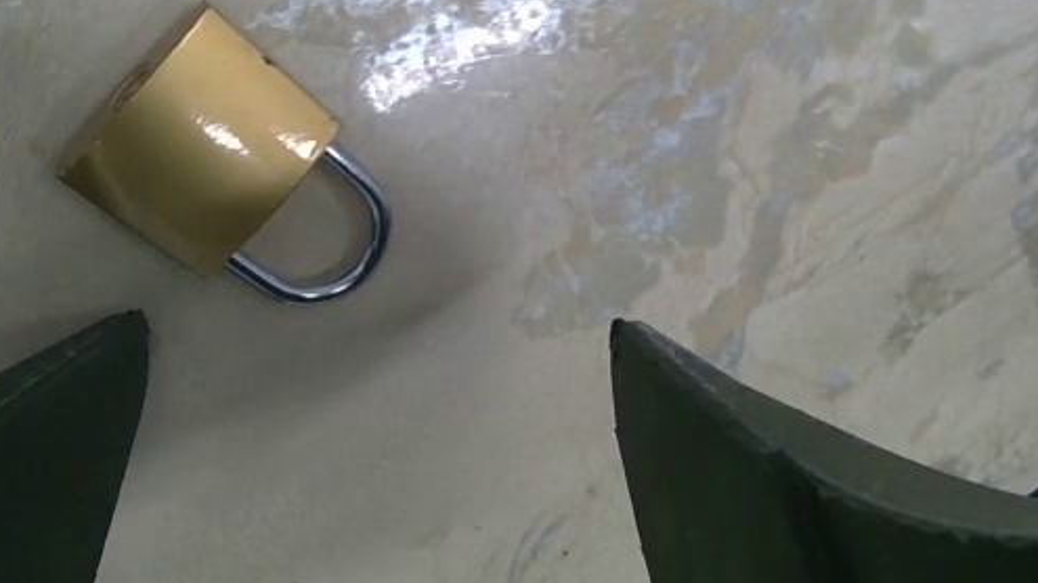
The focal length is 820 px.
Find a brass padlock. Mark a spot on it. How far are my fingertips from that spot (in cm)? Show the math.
Where the fingertips would meet: pixel (375, 332), depth ≈ 14.8 cm
Brass padlock: pixel (208, 137), depth ≈ 13.3 cm
Forward = object depth − fingertip depth = 13.3 − 14.8 = -1.5 cm
Right of the fingertips ≈ -2.6 cm
Down from the fingertips ≈ -3.4 cm
Distance = √(forward² + right² + down²) = √((-1.5)² + (-2.6)² + (-3.4)²) = 4.5 cm
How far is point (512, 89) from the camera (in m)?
0.164
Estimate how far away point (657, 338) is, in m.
0.130
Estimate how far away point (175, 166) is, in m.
0.132
